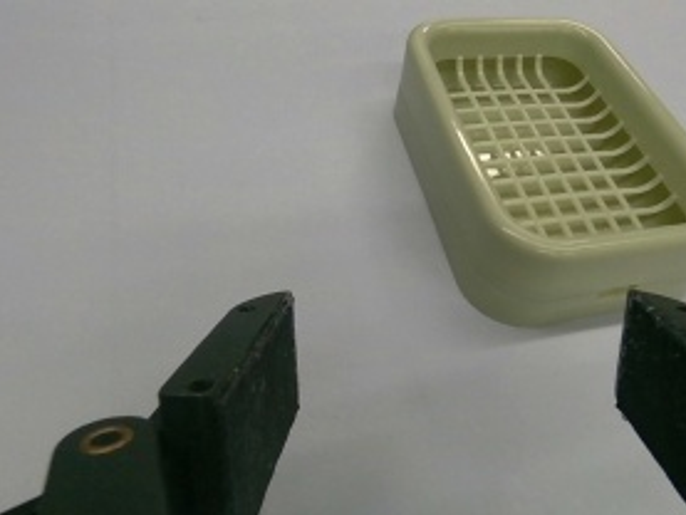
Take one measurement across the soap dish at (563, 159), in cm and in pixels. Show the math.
Physical span ≈ 9.2 cm
Opposite edges: (429, 206), (672, 114)
Span in pixels = √((672 − 429)² + (206 − 114)²) = 260 px
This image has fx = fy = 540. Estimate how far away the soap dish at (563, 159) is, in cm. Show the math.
Distance = focal length × physical span / span in pixels = 540 × 9.2 / 260 = 19.1 cm
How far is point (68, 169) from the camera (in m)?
0.184
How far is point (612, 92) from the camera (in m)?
0.206
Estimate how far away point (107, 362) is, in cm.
14.5
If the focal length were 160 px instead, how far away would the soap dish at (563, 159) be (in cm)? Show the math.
Distance = focal length × physical span / span in pixels = 160 × 9.2 / 260 = 5.7 cm
